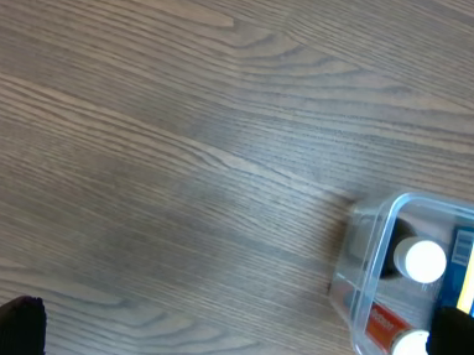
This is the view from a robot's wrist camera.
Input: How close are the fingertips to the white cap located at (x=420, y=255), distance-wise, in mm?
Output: Close to 222 mm.
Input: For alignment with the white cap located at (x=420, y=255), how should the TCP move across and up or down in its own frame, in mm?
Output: The gripper should go 127 mm to the right and 97 mm down.
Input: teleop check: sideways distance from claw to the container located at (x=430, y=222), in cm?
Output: Maybe 19.3 cm to the right.
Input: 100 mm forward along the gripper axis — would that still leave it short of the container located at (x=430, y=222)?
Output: Yes
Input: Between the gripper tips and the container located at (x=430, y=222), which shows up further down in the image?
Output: In the image, the gripper tips appear further down.
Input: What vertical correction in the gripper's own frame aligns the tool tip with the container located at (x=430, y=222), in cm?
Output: The up/down offset of the container located at (x=430, y=222) from the tool axis, in the gripper frame, is 14.2 cm down.
